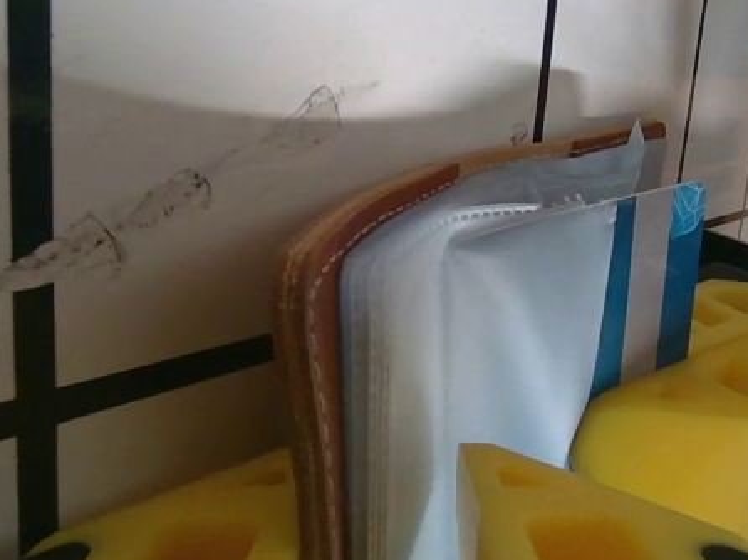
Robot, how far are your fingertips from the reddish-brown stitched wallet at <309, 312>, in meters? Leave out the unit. 0.035
